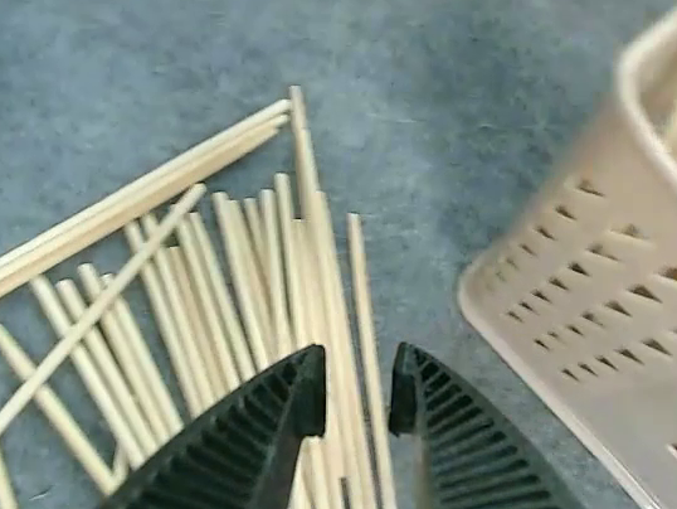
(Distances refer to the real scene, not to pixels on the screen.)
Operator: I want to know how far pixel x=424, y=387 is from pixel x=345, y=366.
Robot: 5.7 inches.
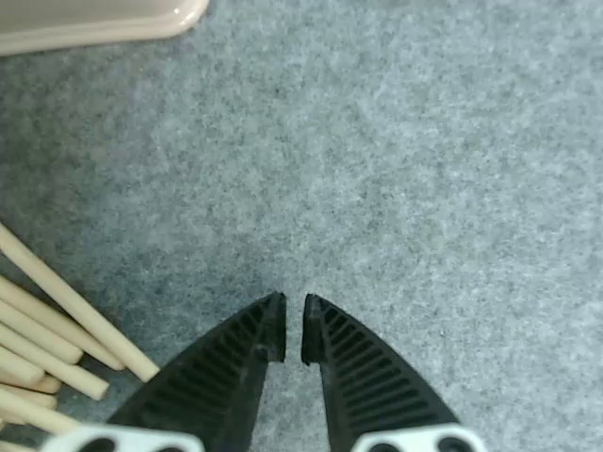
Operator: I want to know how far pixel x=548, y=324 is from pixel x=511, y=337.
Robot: 0.5 inches.
